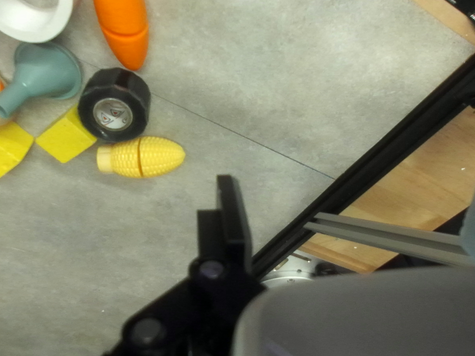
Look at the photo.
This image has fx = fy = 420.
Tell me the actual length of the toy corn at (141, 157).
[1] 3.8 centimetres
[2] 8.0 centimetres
[2] 8.0 centimetres
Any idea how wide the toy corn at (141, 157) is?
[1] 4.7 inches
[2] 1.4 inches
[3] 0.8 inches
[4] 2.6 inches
[2] 1.4 inches
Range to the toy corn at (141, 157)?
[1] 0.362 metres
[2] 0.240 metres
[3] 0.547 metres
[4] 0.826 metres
[1] 0.362 metres
